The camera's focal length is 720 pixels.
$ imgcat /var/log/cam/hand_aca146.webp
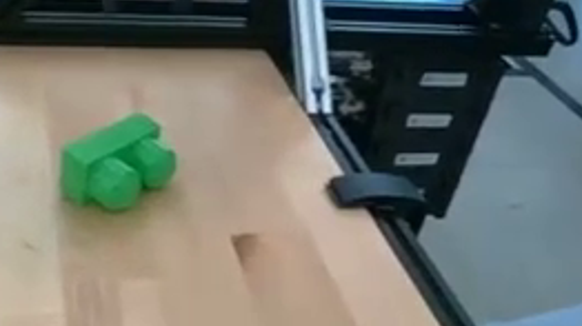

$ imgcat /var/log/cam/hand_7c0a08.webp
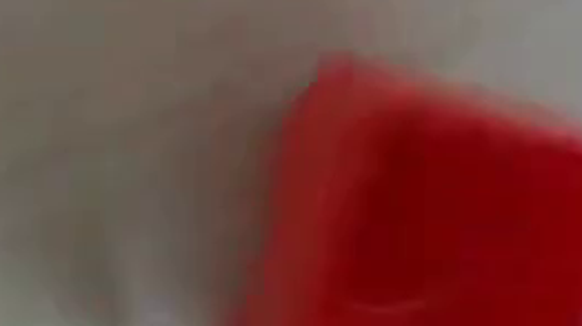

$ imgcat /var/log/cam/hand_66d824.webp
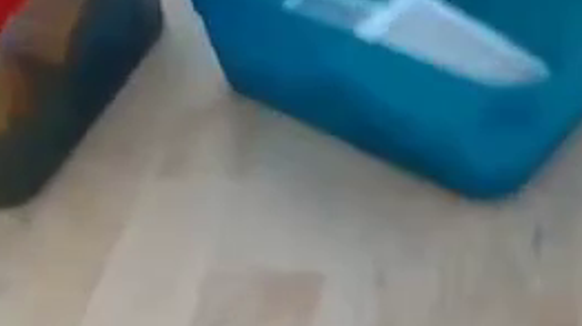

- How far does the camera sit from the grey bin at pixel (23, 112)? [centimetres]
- I'd say 32.3 cm.
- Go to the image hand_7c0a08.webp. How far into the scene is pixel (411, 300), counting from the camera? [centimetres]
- 7.5 cm from the camera.
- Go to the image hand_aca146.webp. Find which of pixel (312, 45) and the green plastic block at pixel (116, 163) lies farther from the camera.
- The more distant is pixel (312, 45).
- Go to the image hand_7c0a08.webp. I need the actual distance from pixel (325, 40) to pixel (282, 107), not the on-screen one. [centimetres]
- They're about 1.1 cm apart.
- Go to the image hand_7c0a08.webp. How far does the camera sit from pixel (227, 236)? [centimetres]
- About 11.4 cm from the camera.
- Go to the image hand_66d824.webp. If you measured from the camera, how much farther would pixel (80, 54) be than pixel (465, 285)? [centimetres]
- 8.5 cm farther.
